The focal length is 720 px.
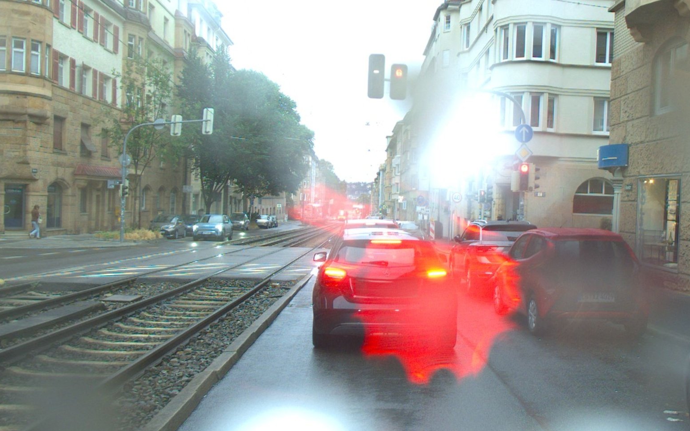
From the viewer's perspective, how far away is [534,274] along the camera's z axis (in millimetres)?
10211

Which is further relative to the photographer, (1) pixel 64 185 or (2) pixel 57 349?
(1) pixel 64 185

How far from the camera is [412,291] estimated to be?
27.5 ft

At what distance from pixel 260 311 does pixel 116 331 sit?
239 cm

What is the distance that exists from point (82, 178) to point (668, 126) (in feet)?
110

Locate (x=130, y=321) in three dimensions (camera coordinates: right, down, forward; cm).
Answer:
(-334, 157, 1144)

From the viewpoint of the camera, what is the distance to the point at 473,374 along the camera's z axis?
7.50m

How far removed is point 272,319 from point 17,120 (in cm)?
2890

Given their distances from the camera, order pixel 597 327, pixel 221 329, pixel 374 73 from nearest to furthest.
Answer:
pixel 597 327 < pixel 221 329 < pixel 374 73

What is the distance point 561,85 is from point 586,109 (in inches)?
65.8

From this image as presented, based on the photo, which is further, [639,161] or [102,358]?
[639,161]

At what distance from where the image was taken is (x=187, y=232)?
159ft

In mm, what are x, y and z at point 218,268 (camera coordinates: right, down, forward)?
(-3607, 1440, 20856)

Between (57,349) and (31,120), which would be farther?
(31,120)

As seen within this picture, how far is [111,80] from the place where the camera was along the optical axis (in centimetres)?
4678

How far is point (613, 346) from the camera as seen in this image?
9383mm

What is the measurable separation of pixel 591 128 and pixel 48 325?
29976mm

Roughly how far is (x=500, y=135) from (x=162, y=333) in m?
27.2

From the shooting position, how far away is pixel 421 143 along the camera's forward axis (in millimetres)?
73662

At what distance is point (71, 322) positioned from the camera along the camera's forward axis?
10.8m

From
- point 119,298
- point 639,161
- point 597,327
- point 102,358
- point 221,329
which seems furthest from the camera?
point 639,161

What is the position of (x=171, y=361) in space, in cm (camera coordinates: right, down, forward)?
(-193, 155, 814)

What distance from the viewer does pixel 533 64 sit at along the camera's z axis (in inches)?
1349
